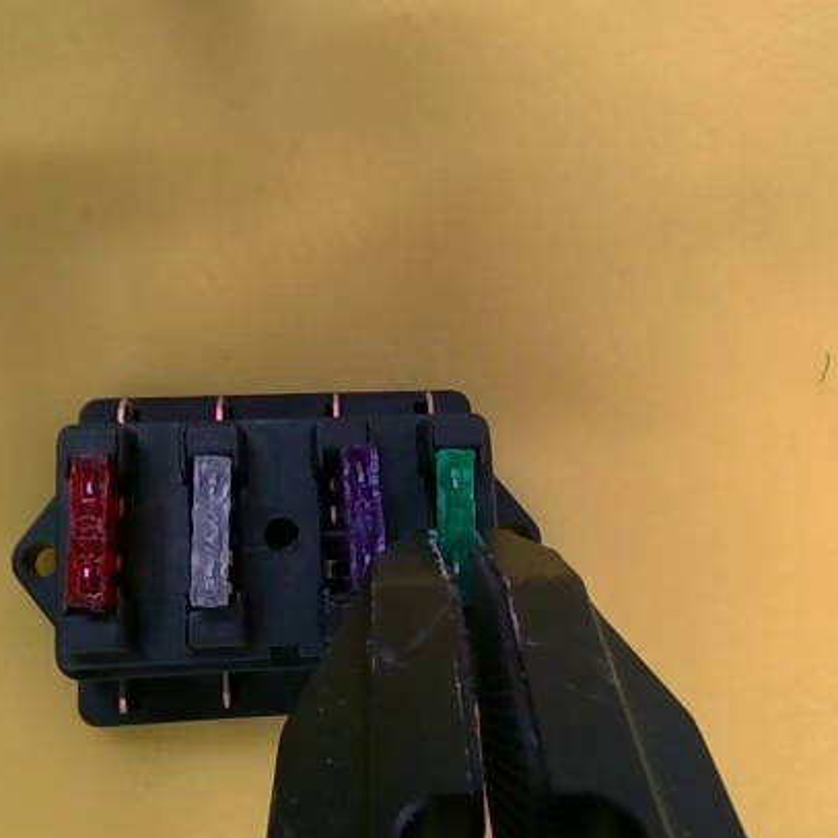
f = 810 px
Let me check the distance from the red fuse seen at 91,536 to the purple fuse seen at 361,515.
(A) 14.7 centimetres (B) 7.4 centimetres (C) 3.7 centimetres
C
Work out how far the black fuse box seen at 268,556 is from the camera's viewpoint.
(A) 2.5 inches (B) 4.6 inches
B
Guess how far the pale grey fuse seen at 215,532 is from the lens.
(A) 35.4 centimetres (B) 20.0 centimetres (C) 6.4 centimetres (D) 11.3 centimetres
D
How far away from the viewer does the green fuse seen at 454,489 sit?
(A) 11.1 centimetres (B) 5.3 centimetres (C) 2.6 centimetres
A
